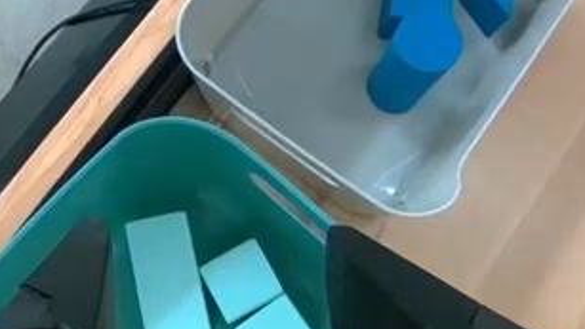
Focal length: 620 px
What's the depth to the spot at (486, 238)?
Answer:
331 mm
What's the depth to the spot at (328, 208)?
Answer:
326 mm
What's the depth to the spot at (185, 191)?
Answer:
311 mm
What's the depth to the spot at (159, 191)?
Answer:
302 mm
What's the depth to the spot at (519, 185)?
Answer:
338 mm
